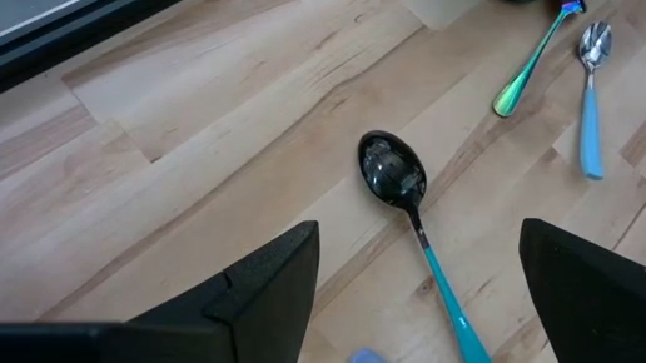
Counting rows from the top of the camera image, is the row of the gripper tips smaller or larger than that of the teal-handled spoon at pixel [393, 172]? larger
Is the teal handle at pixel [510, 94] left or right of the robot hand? right
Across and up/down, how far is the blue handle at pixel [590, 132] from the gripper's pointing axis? right 0.155 m and down 0.031 m
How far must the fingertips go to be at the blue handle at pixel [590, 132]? 0.269 m
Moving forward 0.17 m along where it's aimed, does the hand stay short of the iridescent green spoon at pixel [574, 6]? yep
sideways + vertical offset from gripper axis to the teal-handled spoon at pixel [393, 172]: left 0.004 m and down 0.043 m
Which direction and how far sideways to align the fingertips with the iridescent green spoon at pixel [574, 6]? right 0.162 m
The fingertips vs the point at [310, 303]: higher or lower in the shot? higher
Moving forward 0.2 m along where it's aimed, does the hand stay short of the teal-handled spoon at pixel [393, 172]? nope
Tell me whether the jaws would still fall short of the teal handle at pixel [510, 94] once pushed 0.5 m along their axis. nope
